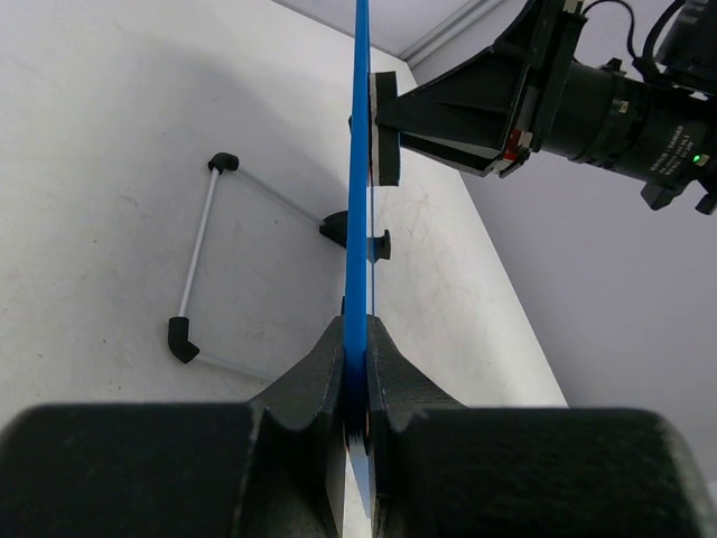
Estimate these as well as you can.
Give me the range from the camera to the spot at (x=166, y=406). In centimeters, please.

The spot at (x=166, y=406) lies at roughly 3.4 centimeters from the camera.

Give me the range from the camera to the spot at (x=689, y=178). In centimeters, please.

The spot at (x=689, y=178) lies at roughly 28.0 centimeters from the camera.

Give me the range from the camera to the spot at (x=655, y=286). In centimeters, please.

The spot at (x=655, y=286) lies at roughly 71.0 centimeters from the camera.

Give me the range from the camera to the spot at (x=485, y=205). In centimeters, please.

The spot at (x=485, y=205) lies at roughly 81.7 centimeters from the camera.

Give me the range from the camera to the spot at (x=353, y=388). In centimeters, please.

The spot at (x=353, y=388) lies at roughly 10.6 centimeters from the camera.

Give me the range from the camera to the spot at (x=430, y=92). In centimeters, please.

The spot at (x=430, y=92) lies at roughly 27.6 centimeters from the camera.

